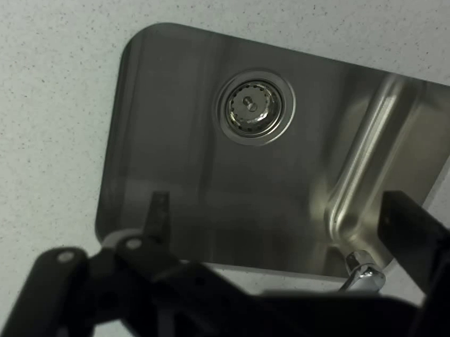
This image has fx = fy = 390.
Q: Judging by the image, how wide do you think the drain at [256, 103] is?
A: 11.3 cm
